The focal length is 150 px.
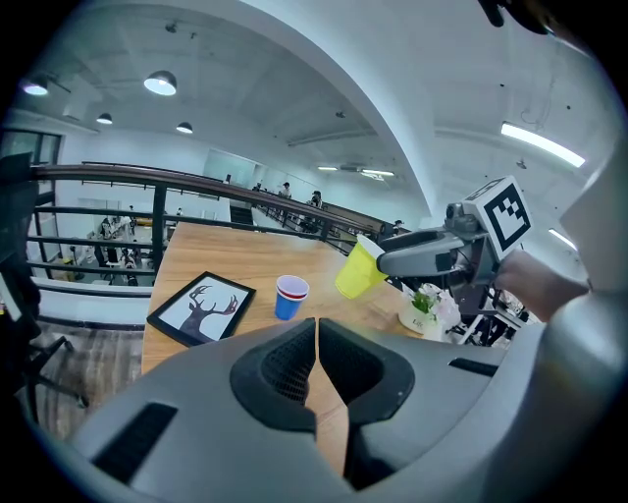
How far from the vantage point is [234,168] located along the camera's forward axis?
15.886ft

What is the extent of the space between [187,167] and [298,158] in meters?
4.242

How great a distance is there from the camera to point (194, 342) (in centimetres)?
18.3

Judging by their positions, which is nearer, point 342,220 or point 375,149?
point 342,220

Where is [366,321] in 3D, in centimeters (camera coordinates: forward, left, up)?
(41.7, -16.0, -22.6)

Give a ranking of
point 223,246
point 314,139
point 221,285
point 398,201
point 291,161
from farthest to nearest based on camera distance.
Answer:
point 291,161
point 398,201
point 314,139
point 223,246
point 221,285

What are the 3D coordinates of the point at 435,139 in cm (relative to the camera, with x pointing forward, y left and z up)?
(232.1, -270.1, 243.1)

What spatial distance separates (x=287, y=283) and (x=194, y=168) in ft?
19.552

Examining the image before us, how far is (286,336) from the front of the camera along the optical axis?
0.078 m

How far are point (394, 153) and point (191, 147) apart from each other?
5745 millimetres

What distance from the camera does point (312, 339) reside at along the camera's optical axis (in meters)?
0.096

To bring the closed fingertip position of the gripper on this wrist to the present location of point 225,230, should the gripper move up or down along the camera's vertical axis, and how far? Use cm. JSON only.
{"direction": "up", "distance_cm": 14.9}

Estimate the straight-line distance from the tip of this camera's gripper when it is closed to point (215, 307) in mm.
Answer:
279

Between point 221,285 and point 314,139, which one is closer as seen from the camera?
point 221,285

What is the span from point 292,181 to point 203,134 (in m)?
3.658

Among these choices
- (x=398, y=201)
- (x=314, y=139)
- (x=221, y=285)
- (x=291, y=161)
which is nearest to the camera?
(x=221, y=285)

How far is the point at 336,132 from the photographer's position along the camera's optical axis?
12.347 feet

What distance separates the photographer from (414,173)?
2.166m

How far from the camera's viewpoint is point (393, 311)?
522 millimetres

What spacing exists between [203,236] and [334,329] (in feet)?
2.256

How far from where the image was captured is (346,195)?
5.871 meters

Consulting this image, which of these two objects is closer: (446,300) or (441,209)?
(446,300)

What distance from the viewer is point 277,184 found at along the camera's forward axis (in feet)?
18.305

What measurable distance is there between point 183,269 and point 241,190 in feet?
2.100

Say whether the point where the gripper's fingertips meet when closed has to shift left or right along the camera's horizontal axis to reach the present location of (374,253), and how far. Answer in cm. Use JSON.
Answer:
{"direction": "right", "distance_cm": 6.7}

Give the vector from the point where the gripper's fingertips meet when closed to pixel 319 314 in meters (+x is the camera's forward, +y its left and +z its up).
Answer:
(0.276, -0.006, -0.128)

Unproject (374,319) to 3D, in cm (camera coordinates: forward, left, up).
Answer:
(43.9, -19.6, -23.3)
